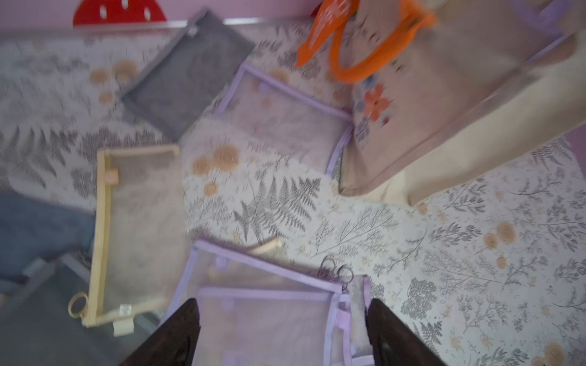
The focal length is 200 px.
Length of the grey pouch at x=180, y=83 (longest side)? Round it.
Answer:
9 in.
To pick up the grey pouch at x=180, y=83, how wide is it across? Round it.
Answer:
Maybe 5 in.
